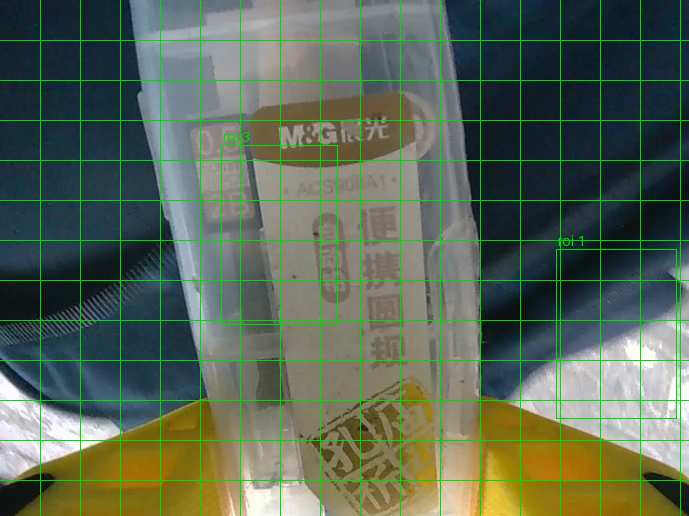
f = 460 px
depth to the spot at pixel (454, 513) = 8.0 centimetres.
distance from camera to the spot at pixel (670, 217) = 16.9 centimetres.
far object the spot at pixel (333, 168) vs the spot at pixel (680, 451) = The spot at pixel (680, 451).
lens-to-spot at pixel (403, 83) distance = 6.2 centimetres.
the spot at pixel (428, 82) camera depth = 6.2 centimetres.
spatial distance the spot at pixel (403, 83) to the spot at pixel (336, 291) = 3.1 centimetres.
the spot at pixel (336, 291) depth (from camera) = 6.8 centimetres.
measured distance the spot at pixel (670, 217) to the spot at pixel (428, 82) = 15.3 centimetres.
